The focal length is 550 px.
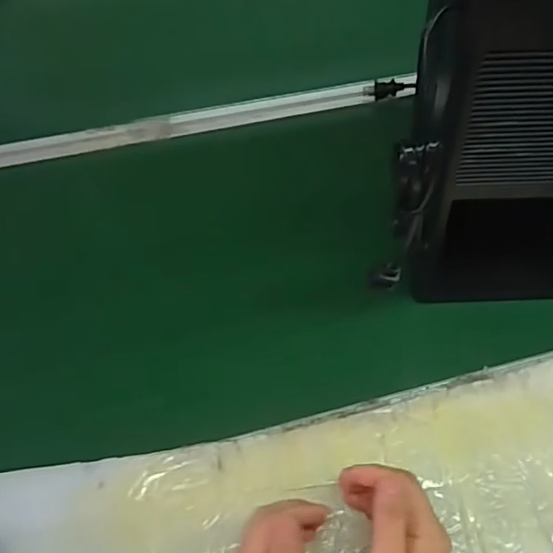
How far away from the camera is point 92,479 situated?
1.591 ft

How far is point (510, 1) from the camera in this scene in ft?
1.003

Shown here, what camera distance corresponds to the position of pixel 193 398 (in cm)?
81.2

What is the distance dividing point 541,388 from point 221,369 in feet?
1.560

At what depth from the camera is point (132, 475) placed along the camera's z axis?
481 millimetres

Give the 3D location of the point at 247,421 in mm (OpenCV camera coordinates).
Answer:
(-34, 212, 821)

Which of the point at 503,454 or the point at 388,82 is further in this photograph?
the point at 388,82

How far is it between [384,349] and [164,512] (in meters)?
0.432

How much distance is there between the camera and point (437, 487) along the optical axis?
44.4 cm

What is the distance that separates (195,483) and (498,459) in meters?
0.255

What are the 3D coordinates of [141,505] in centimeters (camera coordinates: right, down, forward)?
(-10.3, 18.5, 46.8)

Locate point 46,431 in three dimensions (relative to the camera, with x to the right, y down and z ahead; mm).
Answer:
(-265, 185, 710)

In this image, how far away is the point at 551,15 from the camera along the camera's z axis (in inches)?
12.00

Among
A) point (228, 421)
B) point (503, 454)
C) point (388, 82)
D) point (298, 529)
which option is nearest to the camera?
point (298, 529)

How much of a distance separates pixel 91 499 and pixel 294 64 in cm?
64.0

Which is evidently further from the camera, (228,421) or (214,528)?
(228,421)

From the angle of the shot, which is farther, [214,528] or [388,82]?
[388,82]

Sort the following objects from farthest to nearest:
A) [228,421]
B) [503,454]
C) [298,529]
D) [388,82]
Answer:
[228,421] > [388,82] > [503,454] > [298,529]

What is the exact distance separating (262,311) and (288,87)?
1.090ft

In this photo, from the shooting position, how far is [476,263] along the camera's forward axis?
550mm

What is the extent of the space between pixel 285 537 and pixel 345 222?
52.8 cm

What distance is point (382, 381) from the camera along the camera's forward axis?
804 mm

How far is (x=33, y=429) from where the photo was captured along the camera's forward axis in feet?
2.298
